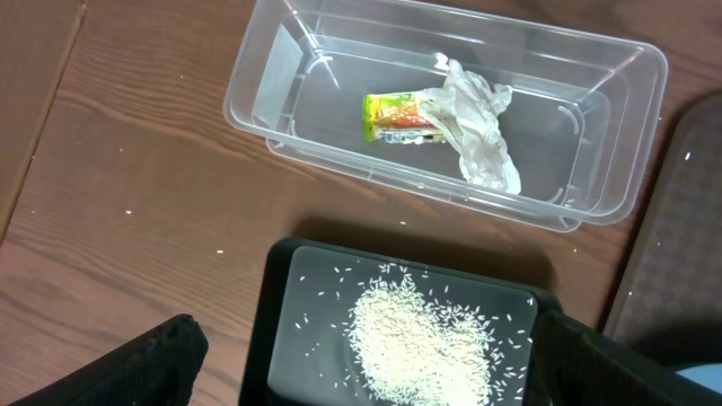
- Euclidean distance, fingertips → the crumpled napkin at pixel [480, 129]? Roughly is fine. Reply in plain English.
- 26 centimetres from the fingertips.
